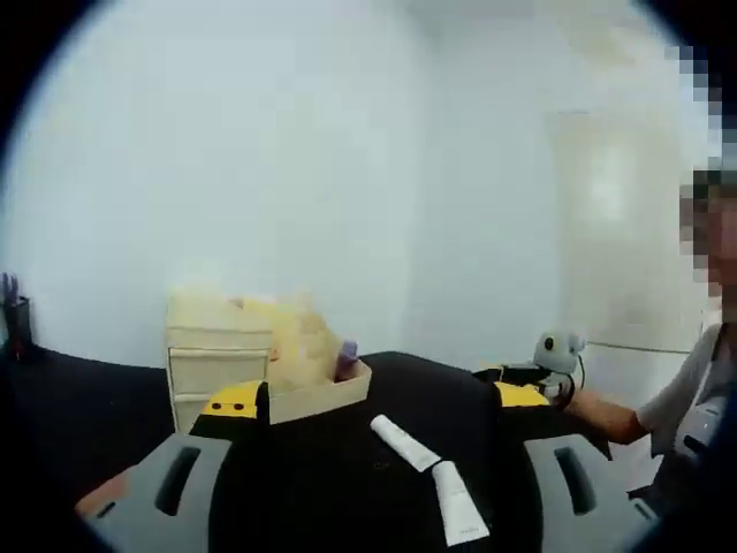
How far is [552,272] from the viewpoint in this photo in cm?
54.6

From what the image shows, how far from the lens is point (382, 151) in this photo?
0.700 metres

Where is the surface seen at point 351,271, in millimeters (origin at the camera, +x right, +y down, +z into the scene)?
(-58, -15, 660)

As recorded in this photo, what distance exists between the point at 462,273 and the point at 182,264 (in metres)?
0.738

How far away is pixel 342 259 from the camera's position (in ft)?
2.074

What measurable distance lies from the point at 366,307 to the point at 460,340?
313 millimetres

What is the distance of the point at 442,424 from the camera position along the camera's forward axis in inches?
14.20

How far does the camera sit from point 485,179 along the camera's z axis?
0.698 metres

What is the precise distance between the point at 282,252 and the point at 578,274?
755mm

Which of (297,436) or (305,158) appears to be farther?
(305,158)

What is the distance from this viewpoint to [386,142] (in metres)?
0.704

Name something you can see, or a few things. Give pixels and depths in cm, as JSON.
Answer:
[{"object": "drawer", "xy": [318, 392], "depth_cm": 34.4}]

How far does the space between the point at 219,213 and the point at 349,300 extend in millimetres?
404

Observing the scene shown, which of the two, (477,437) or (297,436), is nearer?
(297,436)

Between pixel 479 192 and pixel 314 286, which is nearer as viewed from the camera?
pixel 314 286

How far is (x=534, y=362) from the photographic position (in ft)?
1.111

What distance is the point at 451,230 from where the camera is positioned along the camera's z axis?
0.770 meters

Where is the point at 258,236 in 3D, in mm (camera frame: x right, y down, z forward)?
(-232, -81, 450)
